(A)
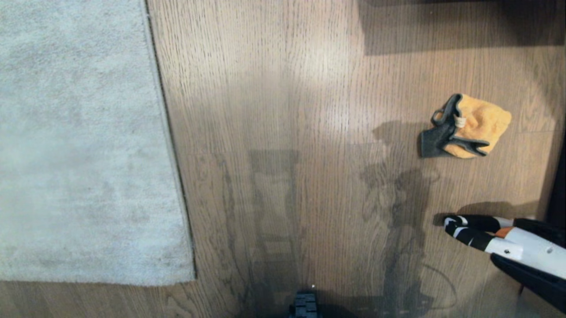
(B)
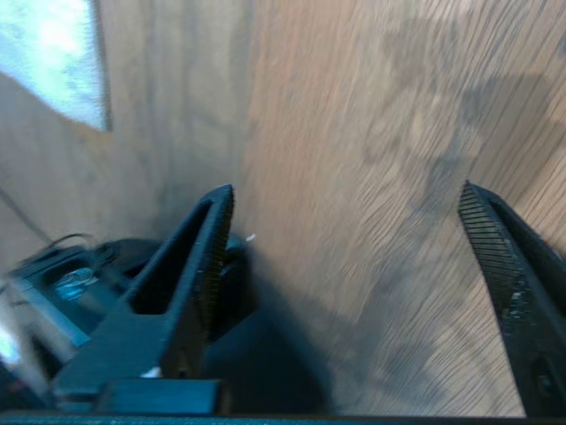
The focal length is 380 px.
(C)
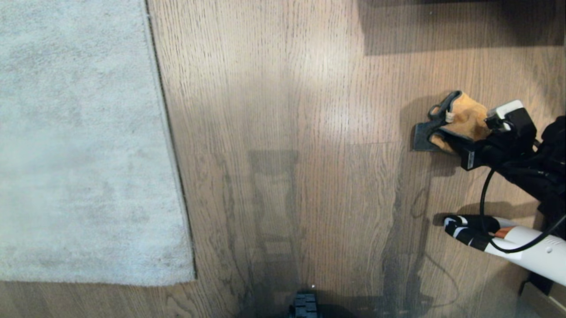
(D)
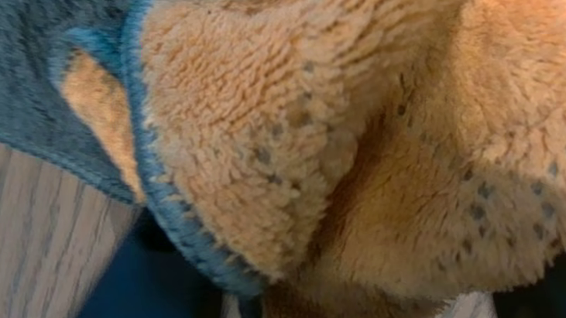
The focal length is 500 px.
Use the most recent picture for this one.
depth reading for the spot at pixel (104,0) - 8.9 cm
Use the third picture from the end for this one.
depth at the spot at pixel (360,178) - 40.0 cm
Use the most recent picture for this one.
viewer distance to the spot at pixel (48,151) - 10.2 cm
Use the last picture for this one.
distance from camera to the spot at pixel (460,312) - 15.1 cm
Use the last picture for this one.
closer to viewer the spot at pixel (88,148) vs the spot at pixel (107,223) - The spot at pixel (88,148)
